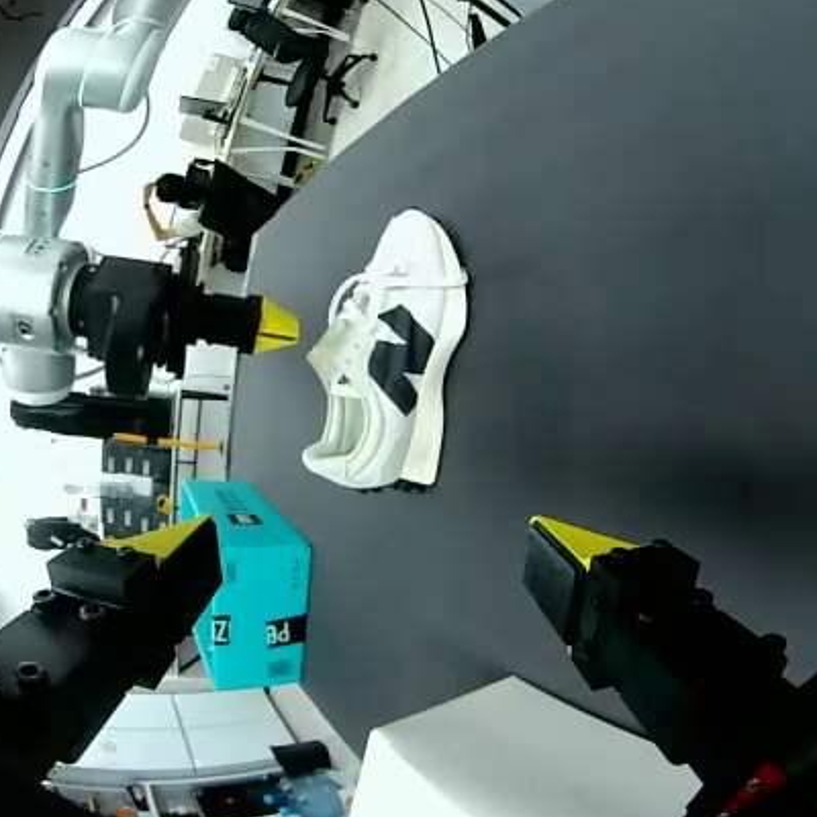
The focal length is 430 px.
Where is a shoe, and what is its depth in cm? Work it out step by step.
Pixel: (399, 319)
Endpoints: (359, 486), (413, 212)
Apparent size = √((413 − 359)² + (486 − 212)²) = 279 px
True size ≈ 27.5 cm
Depth = focal length × true size / apparent size = 430 × 27.5 / 279 = 42.4 cm
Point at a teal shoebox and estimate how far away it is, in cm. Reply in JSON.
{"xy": [252, 621], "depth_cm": 56.4}
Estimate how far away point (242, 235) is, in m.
2.52
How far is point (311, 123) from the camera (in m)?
3.53
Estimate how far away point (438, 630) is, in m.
0.37
